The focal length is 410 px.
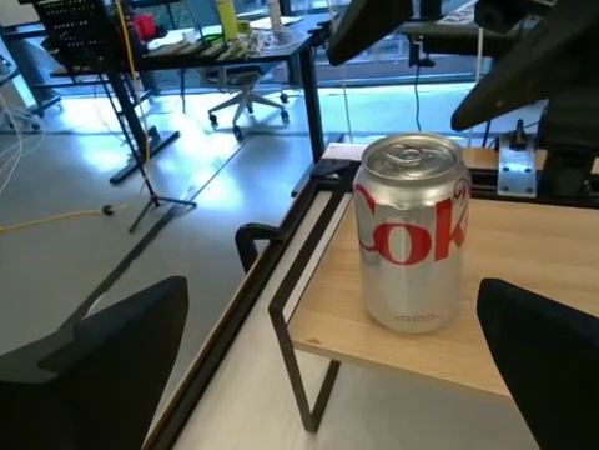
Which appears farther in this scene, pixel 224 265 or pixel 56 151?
pixel 56 151

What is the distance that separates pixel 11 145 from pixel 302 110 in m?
2.707

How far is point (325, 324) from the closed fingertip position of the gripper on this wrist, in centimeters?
19.3

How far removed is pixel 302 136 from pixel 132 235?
132.8cm

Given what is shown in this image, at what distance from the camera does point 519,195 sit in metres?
0.583

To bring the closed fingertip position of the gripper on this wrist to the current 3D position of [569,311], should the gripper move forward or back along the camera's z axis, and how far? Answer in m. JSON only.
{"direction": "back", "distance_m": 0.027}

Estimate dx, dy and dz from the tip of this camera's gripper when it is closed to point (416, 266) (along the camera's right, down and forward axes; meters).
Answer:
(0.062, 0.004, 0.127)

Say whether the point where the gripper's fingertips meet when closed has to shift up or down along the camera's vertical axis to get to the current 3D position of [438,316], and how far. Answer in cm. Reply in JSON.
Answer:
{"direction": "down", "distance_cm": 4.1}

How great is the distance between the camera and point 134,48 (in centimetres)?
201.5

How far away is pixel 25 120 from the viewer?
3934mm

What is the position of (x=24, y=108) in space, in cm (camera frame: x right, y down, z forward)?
(-284.2, -120.5, 403.2)

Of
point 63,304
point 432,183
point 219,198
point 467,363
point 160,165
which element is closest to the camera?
point 432,183

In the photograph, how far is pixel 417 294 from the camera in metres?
0.252

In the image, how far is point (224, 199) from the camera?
7.723 feet

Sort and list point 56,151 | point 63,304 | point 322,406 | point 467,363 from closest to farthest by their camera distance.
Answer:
point 467,363 → point 322,406 → point 63,304 → point 56,151

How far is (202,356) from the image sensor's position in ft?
1.463

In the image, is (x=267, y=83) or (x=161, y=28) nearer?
(x=161, y=28)

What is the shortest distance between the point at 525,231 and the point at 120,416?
347 millimetres

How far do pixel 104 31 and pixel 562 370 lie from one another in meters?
2.343

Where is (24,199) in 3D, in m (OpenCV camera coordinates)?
(-1.924, -0.179, 2.726)

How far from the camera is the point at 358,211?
24.2 cm

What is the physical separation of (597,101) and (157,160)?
9.162 ft

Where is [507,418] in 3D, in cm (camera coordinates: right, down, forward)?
(18.6, 17.3, 36.5)

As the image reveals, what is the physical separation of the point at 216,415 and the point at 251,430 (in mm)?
42

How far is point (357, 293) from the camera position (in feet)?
1.028

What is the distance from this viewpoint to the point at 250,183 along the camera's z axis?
8.058 feet

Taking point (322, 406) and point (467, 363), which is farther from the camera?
point (322, 406)
